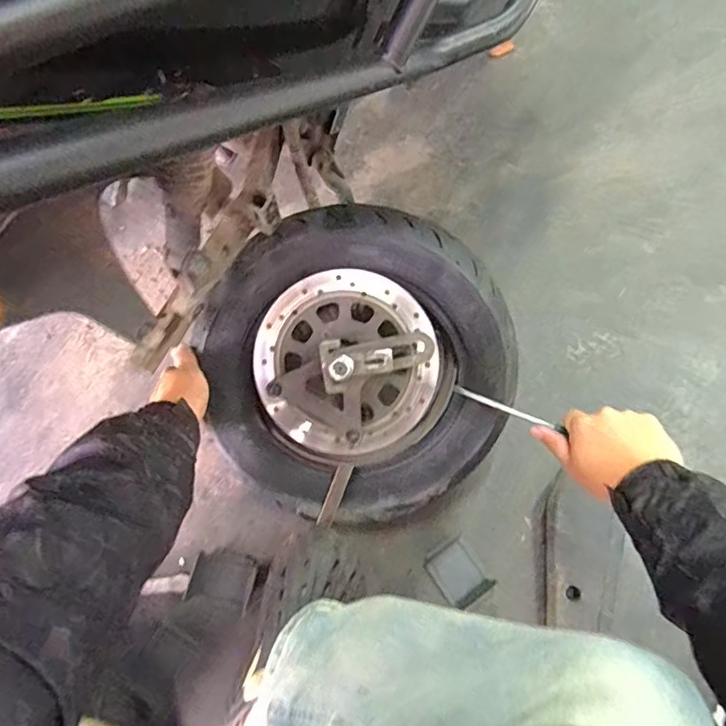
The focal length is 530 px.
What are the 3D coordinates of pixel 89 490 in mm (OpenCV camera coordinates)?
(-206, 96, 401)

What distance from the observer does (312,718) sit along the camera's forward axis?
536 mm

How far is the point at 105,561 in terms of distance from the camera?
35.7 cm

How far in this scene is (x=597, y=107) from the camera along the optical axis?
93.1 centimetres

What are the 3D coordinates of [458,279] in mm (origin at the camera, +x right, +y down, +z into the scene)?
(107, -93, 591)

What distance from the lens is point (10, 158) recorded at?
0.190 metres

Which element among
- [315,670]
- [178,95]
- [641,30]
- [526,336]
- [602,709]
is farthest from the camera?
[641,30]

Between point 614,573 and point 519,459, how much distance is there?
0.615 feet

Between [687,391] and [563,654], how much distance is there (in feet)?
1.911

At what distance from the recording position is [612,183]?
0.901 meters

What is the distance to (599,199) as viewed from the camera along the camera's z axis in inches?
35.08

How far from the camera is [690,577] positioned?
37.9cm

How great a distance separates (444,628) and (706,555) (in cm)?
22.8

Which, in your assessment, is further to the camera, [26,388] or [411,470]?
[26,388]

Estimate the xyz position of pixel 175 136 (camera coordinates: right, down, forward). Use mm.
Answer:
(-88, -106, 249)

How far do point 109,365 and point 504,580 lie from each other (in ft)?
2.122

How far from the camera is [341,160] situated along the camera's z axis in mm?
888

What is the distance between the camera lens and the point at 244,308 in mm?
611

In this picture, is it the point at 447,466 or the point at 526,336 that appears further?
the point at 526,336

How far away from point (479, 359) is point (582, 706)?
37.4cm

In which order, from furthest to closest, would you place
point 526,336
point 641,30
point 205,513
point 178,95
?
point 641,30 > point 526,336 > point 205,513 > point 178,95

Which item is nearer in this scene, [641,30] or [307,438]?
[307,438]

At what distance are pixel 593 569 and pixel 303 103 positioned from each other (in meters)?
0.662
